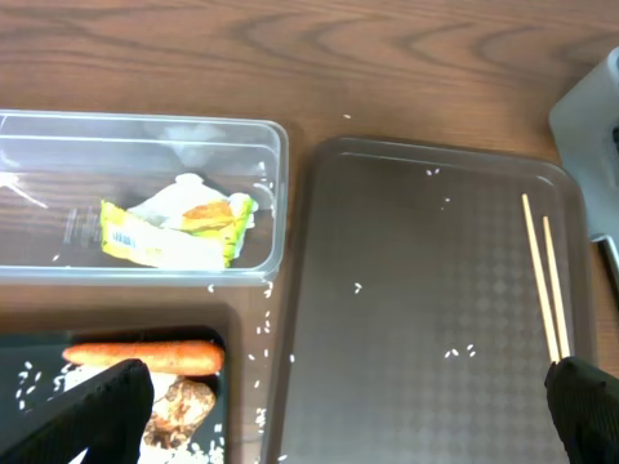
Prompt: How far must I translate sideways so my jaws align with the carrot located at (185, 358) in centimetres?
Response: Left by 14.1 centimeters

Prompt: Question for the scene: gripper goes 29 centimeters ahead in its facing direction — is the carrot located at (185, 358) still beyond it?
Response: No

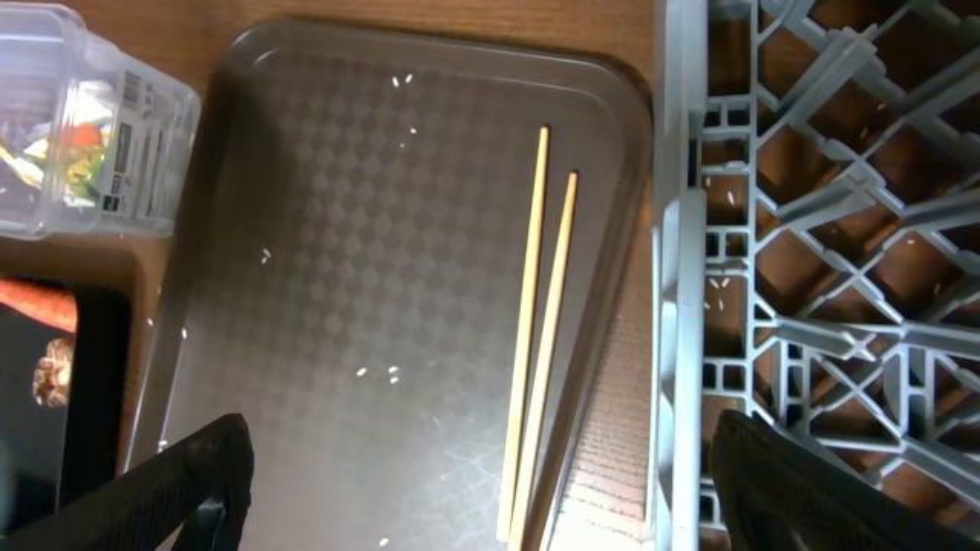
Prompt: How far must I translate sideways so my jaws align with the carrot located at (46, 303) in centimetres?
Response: Left by 32.7 centimeters

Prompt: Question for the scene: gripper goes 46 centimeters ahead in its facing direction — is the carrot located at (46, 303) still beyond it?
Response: No

